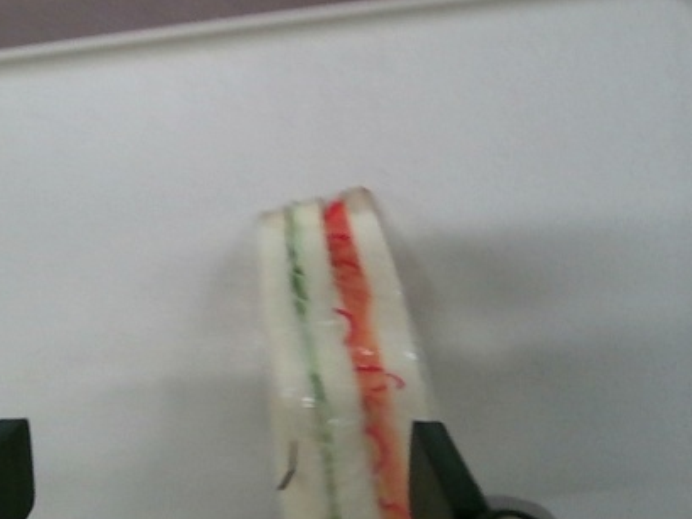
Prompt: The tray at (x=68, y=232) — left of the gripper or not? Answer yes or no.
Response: Yes.

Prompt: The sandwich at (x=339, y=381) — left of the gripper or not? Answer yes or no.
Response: No.

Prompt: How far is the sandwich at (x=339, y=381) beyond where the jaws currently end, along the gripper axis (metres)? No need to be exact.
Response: 0.07

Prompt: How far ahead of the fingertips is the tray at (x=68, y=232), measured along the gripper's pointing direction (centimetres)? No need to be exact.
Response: 13

